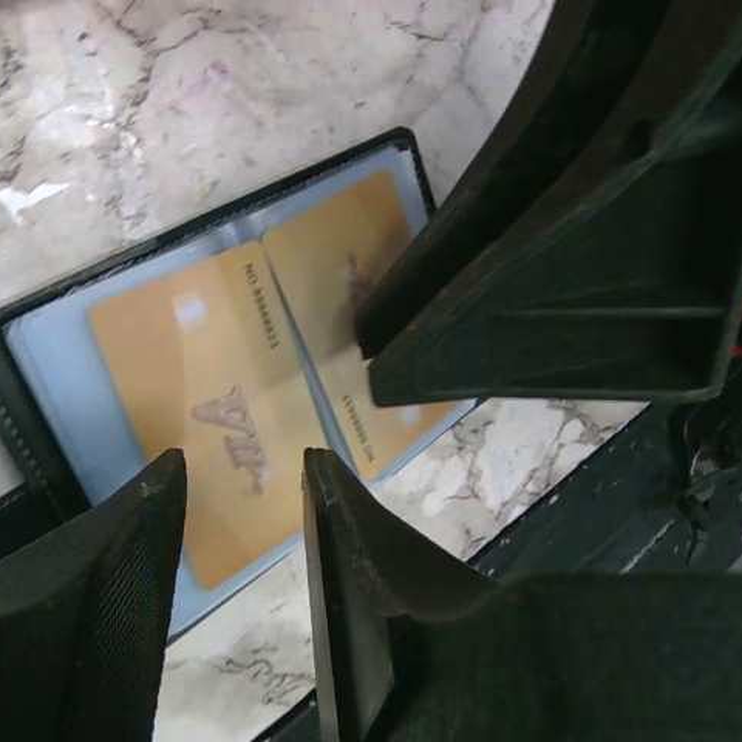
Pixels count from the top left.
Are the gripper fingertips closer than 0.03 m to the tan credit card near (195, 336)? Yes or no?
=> No.
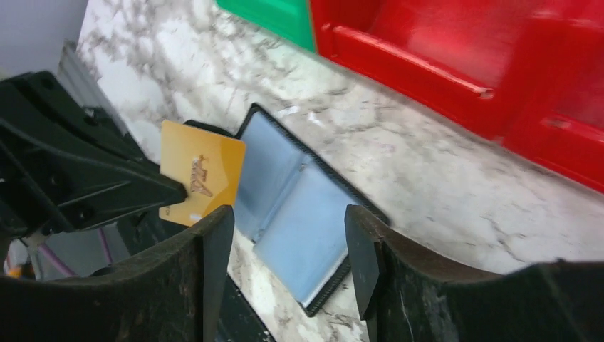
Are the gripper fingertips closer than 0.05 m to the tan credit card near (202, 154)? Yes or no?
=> No.
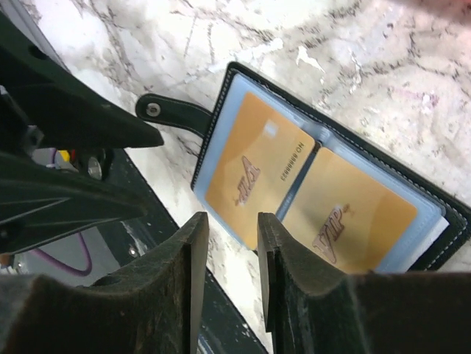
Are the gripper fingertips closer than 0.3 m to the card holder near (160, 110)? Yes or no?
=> Yes.
